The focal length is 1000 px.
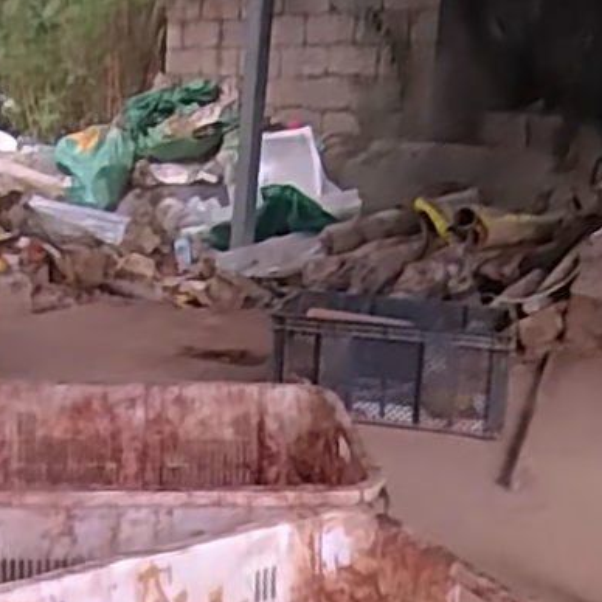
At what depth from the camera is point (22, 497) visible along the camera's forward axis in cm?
126.0

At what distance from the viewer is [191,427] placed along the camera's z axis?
1749 mm

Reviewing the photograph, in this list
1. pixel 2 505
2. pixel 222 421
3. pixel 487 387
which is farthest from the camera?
pixel 487 387

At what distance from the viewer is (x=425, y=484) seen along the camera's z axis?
97.00 inches

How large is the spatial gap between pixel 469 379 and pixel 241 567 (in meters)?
1.66

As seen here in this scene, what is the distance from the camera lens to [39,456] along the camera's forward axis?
1.71 m

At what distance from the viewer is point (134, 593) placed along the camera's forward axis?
3.569ft

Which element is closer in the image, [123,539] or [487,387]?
[123,539]

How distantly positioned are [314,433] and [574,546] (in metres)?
0.66

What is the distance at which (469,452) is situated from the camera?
8.606 ft

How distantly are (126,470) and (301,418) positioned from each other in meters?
0.32

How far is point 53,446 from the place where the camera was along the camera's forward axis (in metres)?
1.71

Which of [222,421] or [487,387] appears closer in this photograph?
[222,421]

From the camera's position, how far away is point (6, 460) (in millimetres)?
1694

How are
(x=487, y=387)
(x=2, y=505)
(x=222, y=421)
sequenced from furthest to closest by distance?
1. (x=487, y=387)
2. (x=222, y=421)
3. (x=2, y=505)

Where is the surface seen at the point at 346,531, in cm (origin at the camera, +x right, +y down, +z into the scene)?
(5.4, 28.3, 124.0)

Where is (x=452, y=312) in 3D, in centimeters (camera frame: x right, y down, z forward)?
(40.9, 3.3, 280.0)

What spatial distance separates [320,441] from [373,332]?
1002 millimetres

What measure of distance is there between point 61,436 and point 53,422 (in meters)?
0.03

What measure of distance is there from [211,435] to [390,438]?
1.05m

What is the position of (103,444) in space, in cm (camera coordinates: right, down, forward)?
(-34.6, 25.2, 172.4)

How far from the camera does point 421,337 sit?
8.932 ft
